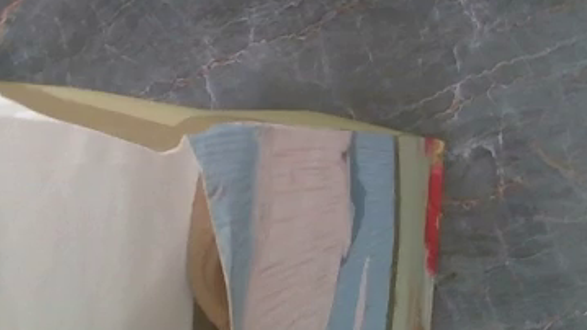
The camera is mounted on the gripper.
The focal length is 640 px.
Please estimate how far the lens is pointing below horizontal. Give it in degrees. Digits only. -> 73
